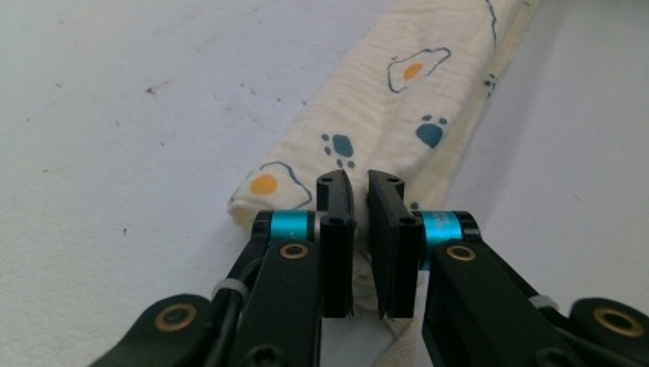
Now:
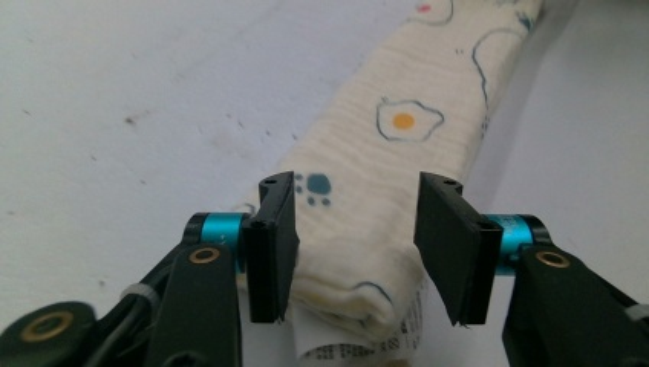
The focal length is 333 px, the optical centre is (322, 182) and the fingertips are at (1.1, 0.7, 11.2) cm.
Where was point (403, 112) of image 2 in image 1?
[412, 64]
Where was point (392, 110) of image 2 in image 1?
[402, 66]
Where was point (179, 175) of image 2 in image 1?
[196, 137]
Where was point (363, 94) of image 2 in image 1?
[374, 55]
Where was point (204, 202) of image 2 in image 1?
[219, 162]
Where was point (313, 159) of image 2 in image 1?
[334, 118]
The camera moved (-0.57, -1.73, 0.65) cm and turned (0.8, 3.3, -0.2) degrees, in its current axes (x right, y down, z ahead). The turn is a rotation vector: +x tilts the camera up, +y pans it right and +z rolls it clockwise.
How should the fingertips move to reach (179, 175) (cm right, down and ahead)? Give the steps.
Match in image 1: (196, 137)
Lens distortion: small
Without the rotation = (196, 137) rotated by (-0.8, -3.3, 0.2) degrees = (174, 140)
Parallax in y = 140 - 175 = -35 px
Pixels from centre = 140 - 182 = -42 px
Depth = (focal length · move down - pixels from centre · move ahead) / parallax = (333 · (-1.73) - (-42) · 0.65) / (-35) = (-576.09 - (-27.3)) / (-35) = -548.79 / (-35) = 15.7 cm
Right of the camera = (x - centre x) · depth / focal length = (179 - 322) · 15.7 / 333 = -6.7 cm
Down from the camera = (y - centre y) · depth / focal length = (175 - 182) · 15.7 / 333 = -0.3 cm
From the fingertips = (right, down, depth) - fingertips = (-6.7, -0.3, 15.7) - (1.1, 0.7, 11.2) = (-7.8, -1.0, 4.5) cm
Between the fingers? no
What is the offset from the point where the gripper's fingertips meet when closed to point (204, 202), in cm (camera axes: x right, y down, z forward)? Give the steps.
Match in image 1: (219, 162)
Lens distortion: small
Without the rotation = (219, 162) rotated by (-0.8, -3.3, 0.2) degrees = (198, 166)
Parallax in y = 166 - 202 = -36 px
Pixels from centre = 166 - 182 = -16 px
Depth = (focal length · move down - pixels from centre · move ahead) / parallax = (333 · (-1.73) - (-16) · 0.65) / (-36) = (-576.09 - (-10.4)) / (-36) = -565.69 / (-36) = 15.7 cm
Right of the camera = (x - centre x) · depth / focal length = (204 - 322) · 15.7 / 333 = -5.6 cm
Down from the camera = (y - centre y) · depth / focal length = (202 - 182) · 15.7 / 333 = 0.9 cm
From the fingertips = (right, down, depth) - fingertips = (-5.6, 0.9, 15.7) - (1.1, 0.7, 11.2) = (-6.7, 0.2, 4.5) cm
Between the fingers? no
